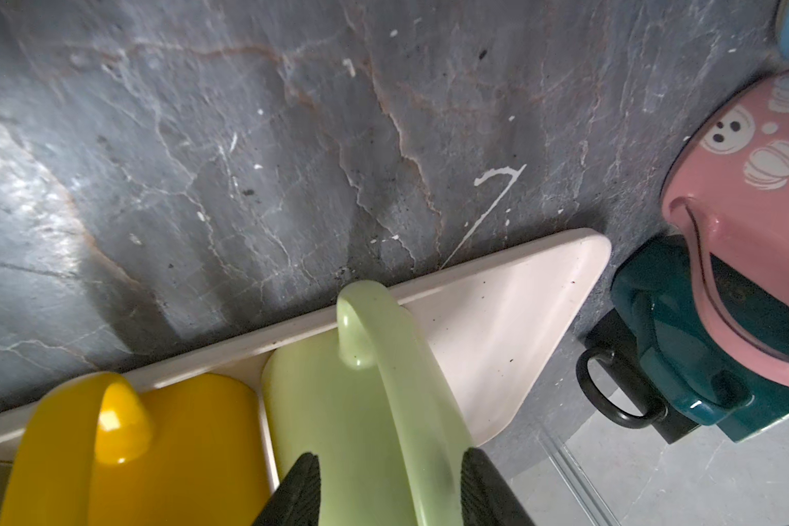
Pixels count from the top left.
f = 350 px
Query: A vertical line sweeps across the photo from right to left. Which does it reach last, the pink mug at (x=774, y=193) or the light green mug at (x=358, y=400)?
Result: The light green mug
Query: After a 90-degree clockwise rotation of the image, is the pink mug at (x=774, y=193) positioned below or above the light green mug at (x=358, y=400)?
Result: Below
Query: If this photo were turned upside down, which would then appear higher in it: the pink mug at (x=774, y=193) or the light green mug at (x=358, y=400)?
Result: The light green mug
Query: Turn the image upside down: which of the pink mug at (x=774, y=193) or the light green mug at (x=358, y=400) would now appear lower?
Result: The pink mug
